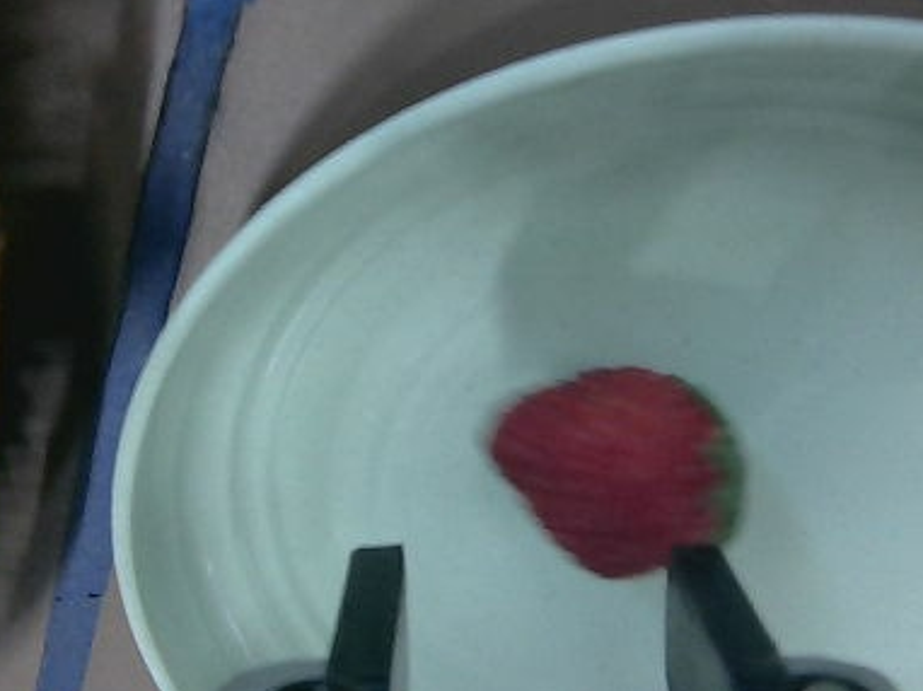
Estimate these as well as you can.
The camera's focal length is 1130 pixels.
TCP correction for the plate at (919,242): right by 0.052 metres and up by 0.051 metres
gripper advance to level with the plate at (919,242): 0.009 metres
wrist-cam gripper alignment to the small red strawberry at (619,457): right by 0.013 metres and up by 0.015 metres
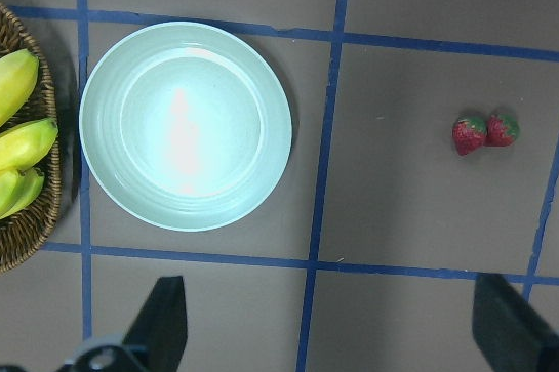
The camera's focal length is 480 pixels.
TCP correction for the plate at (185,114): left by 0.124 metres and up by 0.027 metres
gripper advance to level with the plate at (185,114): 0.312 metres
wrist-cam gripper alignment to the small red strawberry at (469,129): right by 0.147 metres and up by 0.014 metres
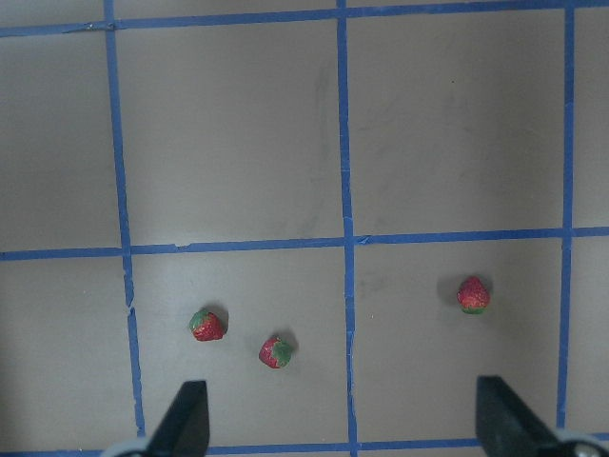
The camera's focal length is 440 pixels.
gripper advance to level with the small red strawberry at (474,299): 0.297 metres
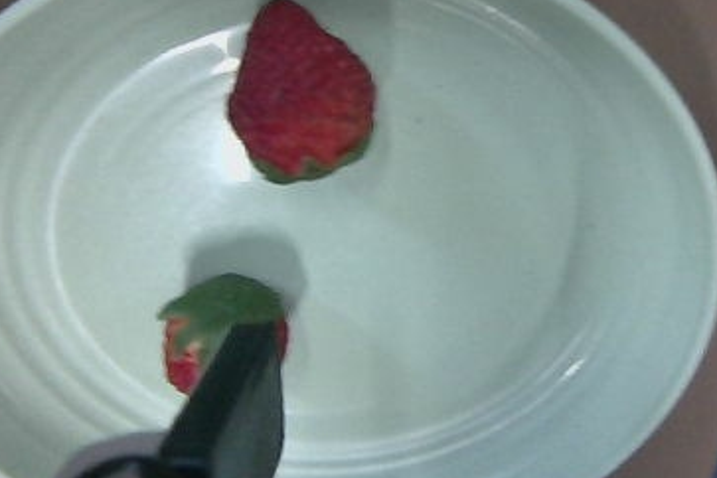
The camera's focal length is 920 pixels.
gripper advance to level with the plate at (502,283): 0.084 metres
